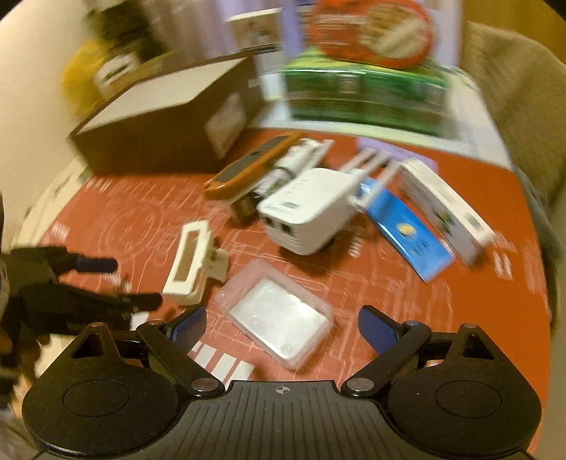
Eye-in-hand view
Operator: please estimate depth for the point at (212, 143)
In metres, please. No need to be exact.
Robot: ~0.34 m
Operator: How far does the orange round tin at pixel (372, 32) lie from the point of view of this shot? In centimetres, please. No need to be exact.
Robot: ~29 cm
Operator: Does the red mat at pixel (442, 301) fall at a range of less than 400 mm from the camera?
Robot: yes
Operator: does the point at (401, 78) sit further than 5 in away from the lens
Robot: yes
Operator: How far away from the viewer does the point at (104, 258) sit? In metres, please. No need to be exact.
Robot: ~0.25 m
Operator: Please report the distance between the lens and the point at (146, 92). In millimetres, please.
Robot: ~515 mm
